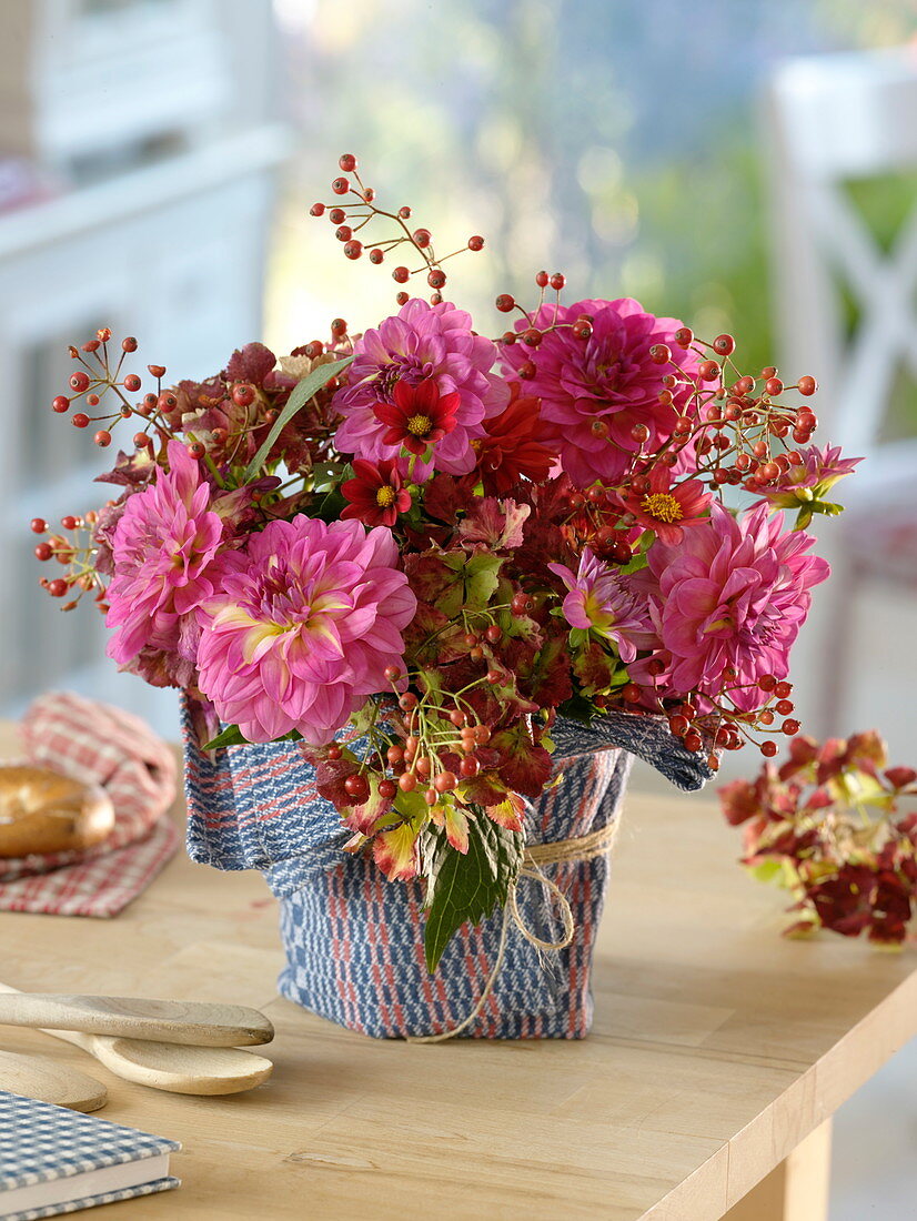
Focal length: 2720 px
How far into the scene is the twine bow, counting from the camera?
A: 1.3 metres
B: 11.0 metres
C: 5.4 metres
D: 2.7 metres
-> A: 1.3 metres
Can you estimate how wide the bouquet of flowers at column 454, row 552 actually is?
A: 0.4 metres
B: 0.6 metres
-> A: 0.4 metres
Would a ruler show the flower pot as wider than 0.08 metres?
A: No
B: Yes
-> B: Yes
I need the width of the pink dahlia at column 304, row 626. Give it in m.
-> 0.1 metres.
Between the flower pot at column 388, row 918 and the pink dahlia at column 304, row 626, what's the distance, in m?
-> 0.2 metres.
